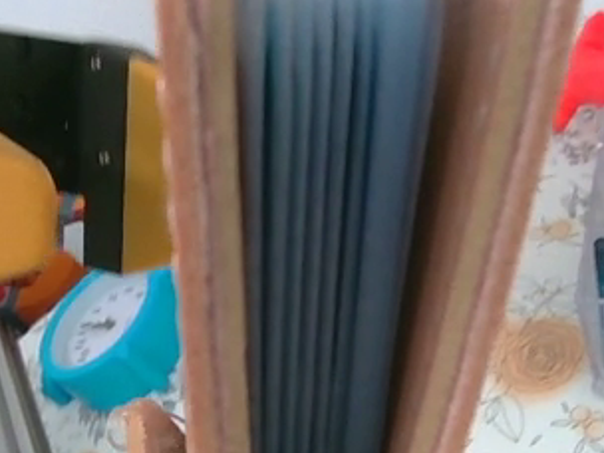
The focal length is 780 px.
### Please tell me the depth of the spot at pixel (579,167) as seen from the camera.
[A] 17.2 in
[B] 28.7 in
[A]

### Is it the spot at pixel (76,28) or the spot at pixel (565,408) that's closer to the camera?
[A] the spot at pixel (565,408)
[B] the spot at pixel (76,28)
[A]

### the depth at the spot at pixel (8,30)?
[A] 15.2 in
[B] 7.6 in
[B]

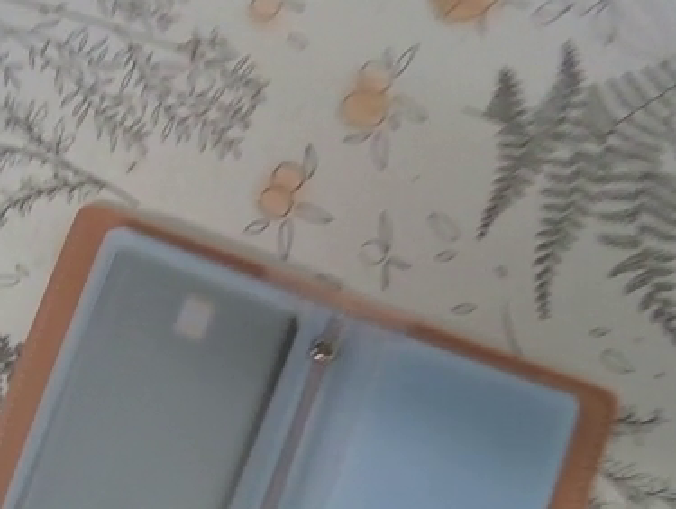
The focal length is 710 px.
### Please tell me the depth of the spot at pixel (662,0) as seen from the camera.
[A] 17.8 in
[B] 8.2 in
[B]

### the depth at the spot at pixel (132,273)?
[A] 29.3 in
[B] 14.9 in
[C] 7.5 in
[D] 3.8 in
[C]

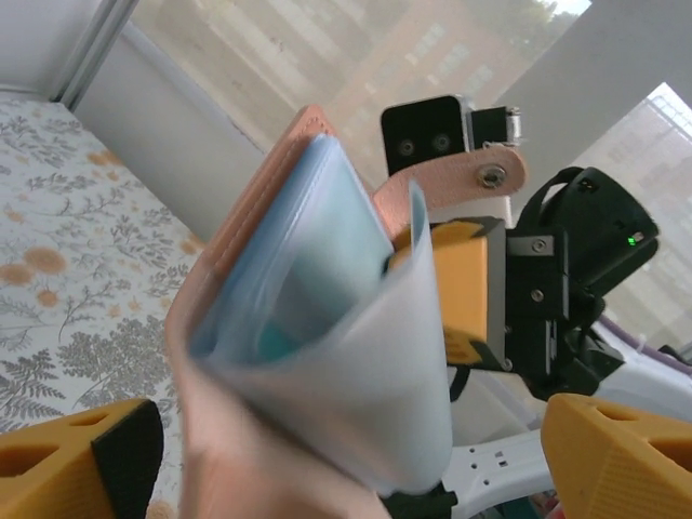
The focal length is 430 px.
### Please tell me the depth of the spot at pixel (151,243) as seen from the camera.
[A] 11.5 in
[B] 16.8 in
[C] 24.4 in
[C]

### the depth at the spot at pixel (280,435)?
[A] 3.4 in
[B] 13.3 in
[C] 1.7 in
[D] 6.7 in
[A]

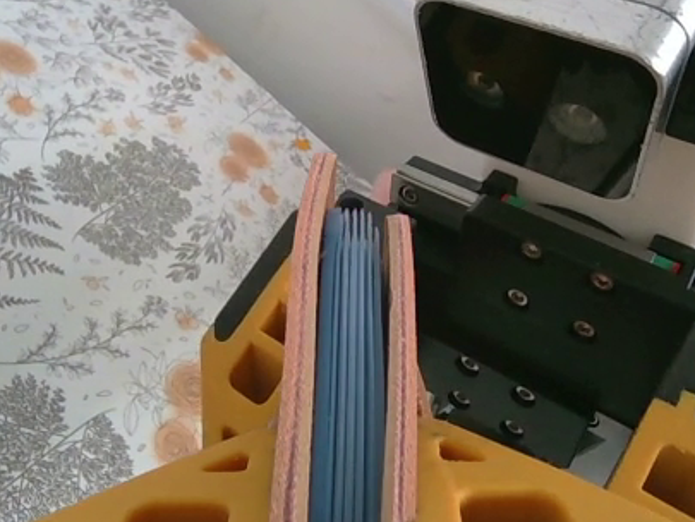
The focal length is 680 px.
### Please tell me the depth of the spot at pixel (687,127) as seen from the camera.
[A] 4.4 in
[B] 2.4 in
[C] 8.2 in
[A]

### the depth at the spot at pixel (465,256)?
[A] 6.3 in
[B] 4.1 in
[A]

